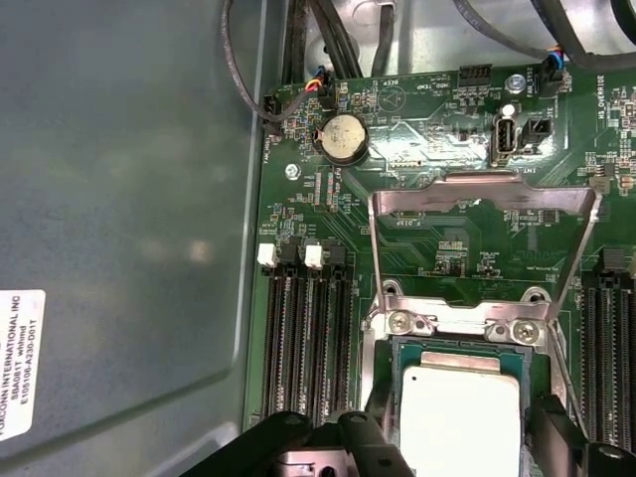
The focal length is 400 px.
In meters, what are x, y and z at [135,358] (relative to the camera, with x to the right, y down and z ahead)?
(-0.052, 0.032, 0.113)

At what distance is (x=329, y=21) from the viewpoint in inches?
7.33

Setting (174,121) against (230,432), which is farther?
(230,432)

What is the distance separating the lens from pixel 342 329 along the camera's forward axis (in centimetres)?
16.4

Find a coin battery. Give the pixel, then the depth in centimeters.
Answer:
(342,135), 16.7 centimeters

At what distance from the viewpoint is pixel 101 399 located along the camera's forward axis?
0.101 m

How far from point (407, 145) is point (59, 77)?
0.405ft

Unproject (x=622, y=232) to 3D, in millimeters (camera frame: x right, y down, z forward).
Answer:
(111, -5, 141)

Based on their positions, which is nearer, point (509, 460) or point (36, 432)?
point (36, 432)

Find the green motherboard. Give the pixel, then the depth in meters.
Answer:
[299, 199], 0.175 meters

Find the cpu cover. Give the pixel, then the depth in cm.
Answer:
(485, 191), 14.2 cm

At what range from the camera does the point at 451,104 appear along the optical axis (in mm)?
161

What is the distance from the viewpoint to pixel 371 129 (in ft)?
0.556

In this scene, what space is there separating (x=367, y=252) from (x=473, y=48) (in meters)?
0.103

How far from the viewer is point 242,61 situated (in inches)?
6.48

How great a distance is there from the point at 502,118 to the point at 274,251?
101 millimetres

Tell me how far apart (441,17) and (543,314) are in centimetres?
13.6

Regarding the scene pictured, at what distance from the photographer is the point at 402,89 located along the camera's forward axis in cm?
16.7

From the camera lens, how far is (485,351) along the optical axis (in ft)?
0.478

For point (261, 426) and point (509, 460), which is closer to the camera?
point (261, 426)
